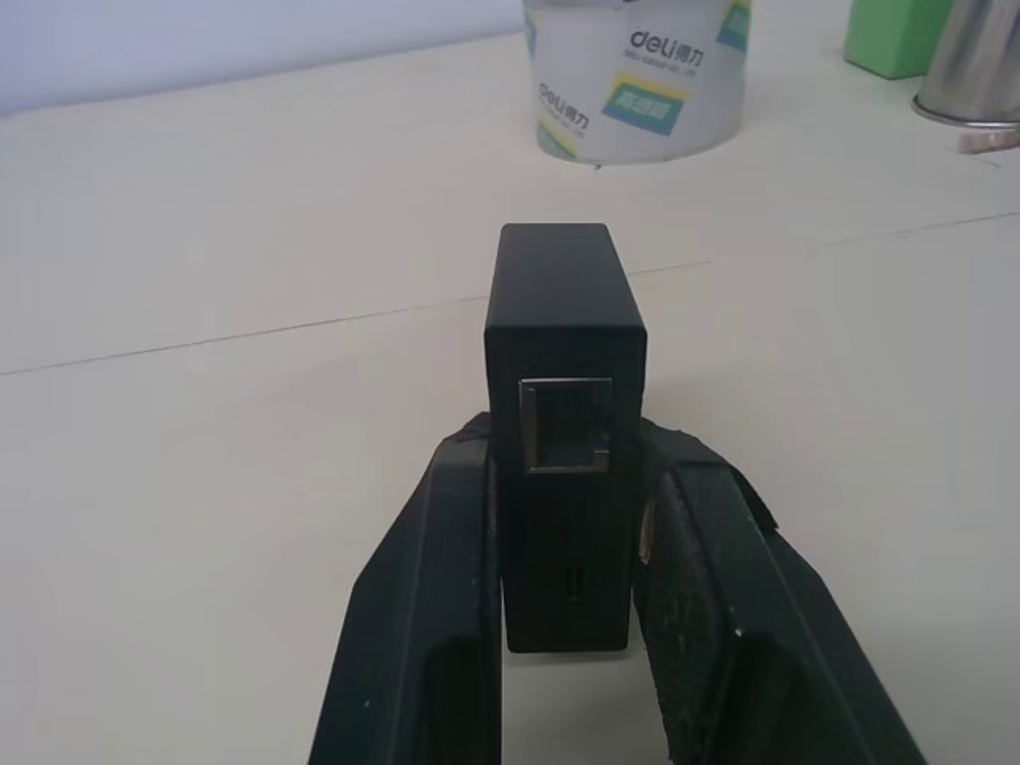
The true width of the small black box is 0.7 inches.
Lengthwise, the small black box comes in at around 2.8 inches.
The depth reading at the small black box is 3.2 inches.
